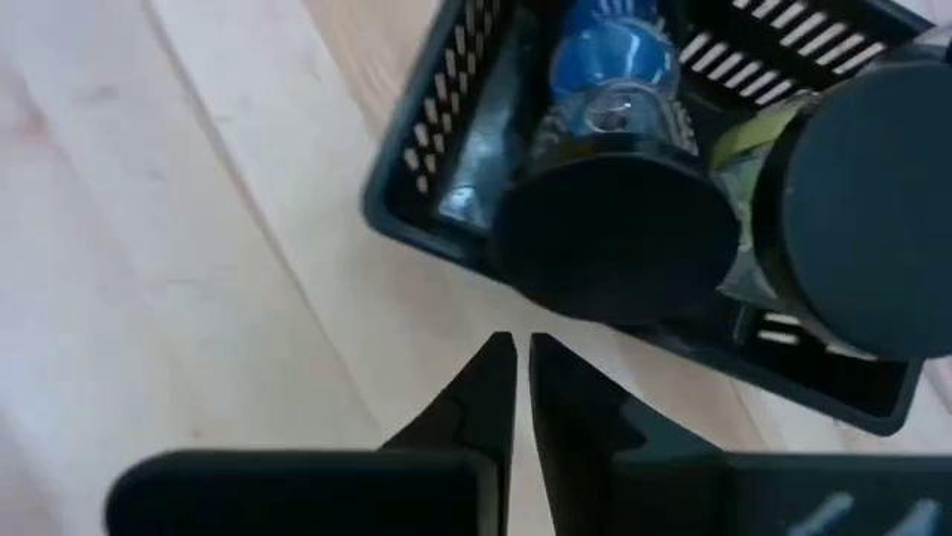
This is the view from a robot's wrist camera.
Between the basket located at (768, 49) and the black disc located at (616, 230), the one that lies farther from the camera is the basket.
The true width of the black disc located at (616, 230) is 4 cm.
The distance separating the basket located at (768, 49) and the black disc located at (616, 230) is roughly 11 cm.
